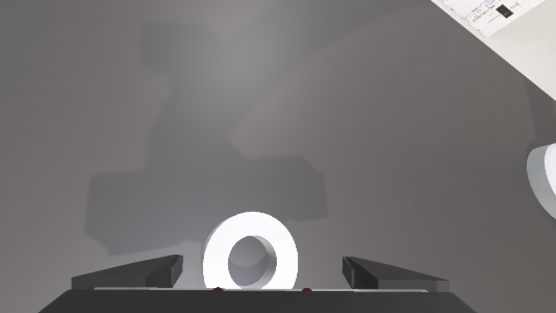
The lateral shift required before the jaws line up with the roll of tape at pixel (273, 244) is 0.7 centimeters right.
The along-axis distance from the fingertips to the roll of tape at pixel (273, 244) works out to 2.4 centimeters.
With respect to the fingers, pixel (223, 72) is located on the left.
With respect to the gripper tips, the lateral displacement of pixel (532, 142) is 32.7 centimeters right.
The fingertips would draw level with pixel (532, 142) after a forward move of 17.6 centimeters.
